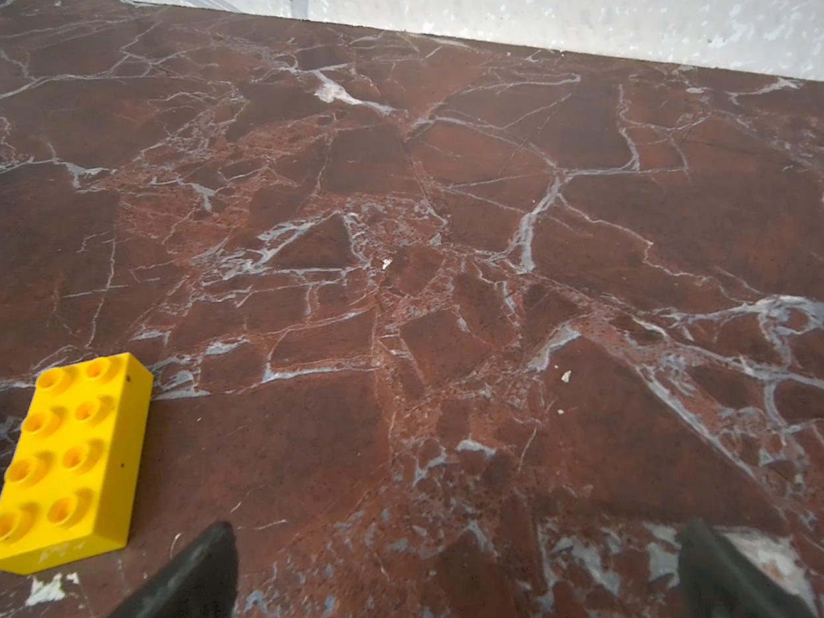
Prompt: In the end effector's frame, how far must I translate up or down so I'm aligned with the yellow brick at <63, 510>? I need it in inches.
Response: You'd move 1.4 in down.

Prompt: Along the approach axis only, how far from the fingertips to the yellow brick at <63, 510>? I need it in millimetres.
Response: 34 mm in the pointing direction.

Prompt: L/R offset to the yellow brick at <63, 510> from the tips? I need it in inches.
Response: Approximately 5.0 in left.

